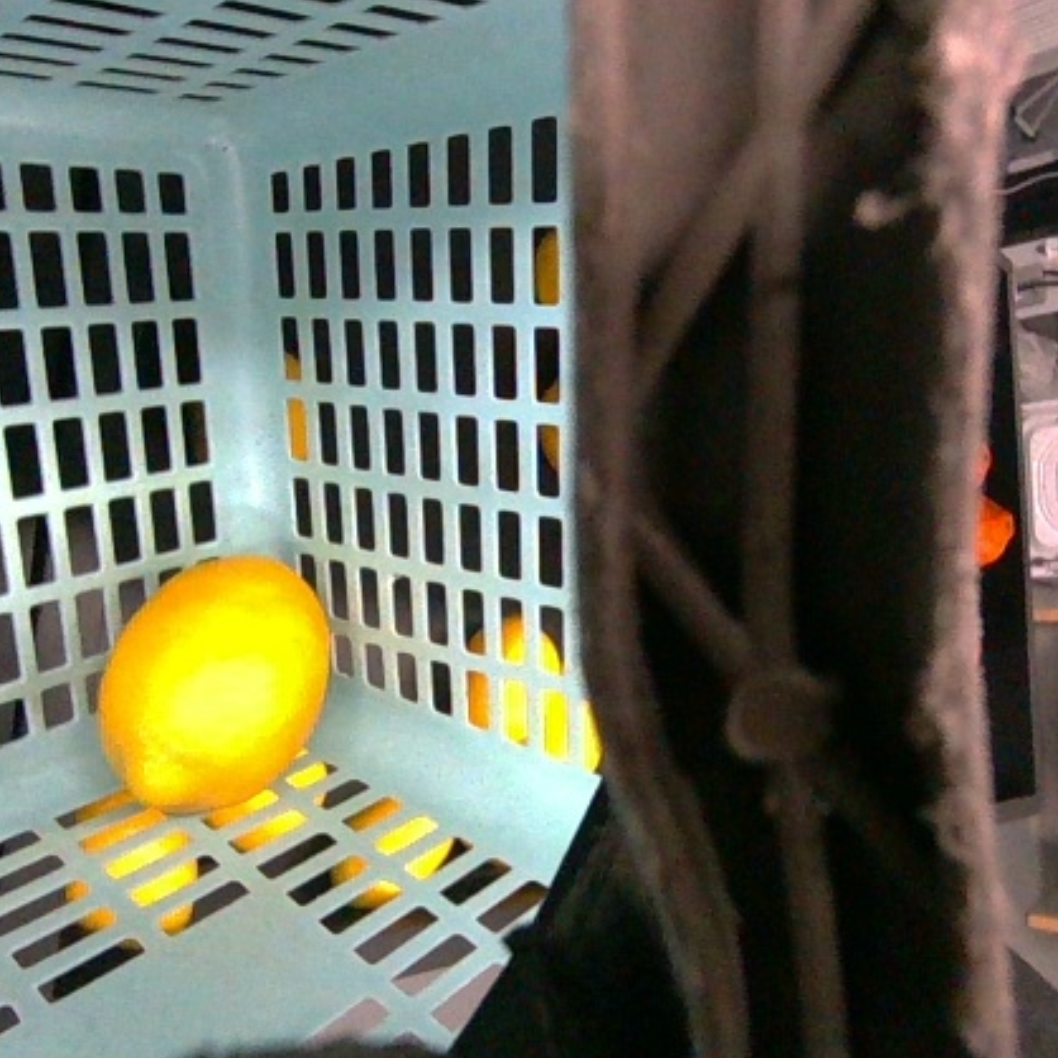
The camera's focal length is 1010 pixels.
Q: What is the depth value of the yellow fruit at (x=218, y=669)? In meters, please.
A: The camera is 0.292 m from the yellow fruit at (x=218, y=669).
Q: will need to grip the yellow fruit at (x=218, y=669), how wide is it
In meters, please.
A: It's about 0.076 m across.
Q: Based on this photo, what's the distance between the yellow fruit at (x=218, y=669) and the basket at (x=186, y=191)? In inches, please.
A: Around 5.5 in.
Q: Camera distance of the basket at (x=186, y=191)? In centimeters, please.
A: Estimated at 29.4 cm.
